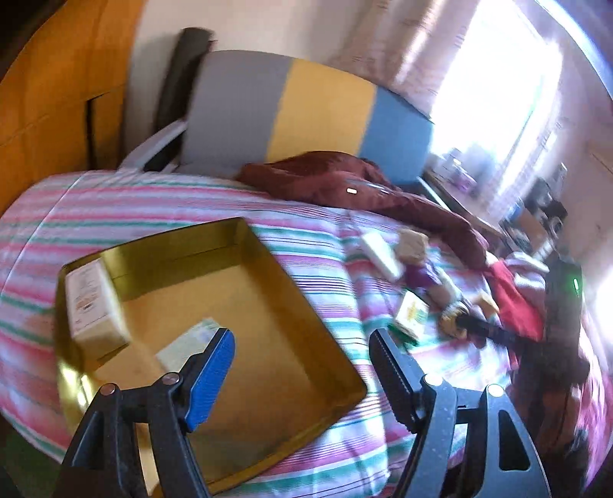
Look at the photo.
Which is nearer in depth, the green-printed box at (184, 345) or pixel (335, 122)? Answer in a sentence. Checking the green-printed box at (184, 345) against pixel (335, 122), the one with less depth is the green-printed box at (184, 345).
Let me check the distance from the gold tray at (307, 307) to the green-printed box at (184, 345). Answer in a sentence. The distance separating the gold tray at (307, 307) and the green-printed box at (184, 345) is roughly 13.3 centimeters.
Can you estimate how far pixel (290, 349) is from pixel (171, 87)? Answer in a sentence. From pixel (171, 87) to pixel (290, 349) it is 112.1 centimeters.
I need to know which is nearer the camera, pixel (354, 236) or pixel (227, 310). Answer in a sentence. Looking at pixel (354, 236) and pixel (227, 310), what sits nearer the lens is pixel (227, 310).
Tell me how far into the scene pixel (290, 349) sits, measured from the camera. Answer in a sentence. The scene depth at pixel (290, 349) is 26.2 centimeters.
